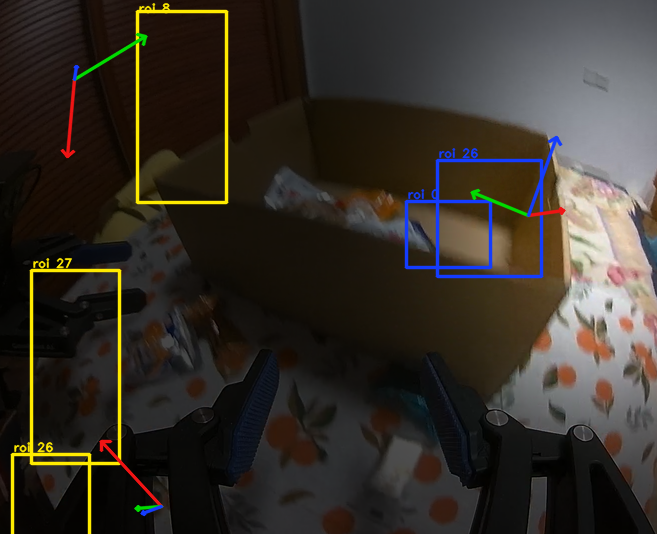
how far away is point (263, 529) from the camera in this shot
About 14.0 cm.

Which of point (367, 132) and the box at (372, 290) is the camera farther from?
Point (367, 132).

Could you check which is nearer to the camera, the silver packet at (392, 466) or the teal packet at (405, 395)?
The silver packet.

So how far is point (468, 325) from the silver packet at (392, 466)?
About 10.1 cm.

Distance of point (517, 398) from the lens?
About 18.2 cm.

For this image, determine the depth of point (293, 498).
About 15.6 cm.

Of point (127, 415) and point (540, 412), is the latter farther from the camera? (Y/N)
N.

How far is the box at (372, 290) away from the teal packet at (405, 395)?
About 7.7 cm.

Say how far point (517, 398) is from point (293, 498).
About 17.3 cm.

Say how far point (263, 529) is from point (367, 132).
About 40.3 cm.

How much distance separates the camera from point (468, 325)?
About 14.6 cm.

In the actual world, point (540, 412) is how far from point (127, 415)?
About 33.2 cm.

